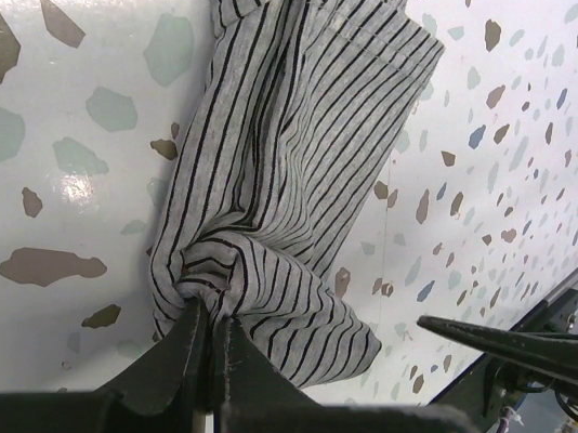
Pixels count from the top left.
Query: Say whether the arm needs to shift left or right to align with the fabric at (322, 66).
Result: right
Query: If the gripper moves 4.2in in the direction it points, is it still short of the fabric at (322, 66), or not? True or false?
Result: false
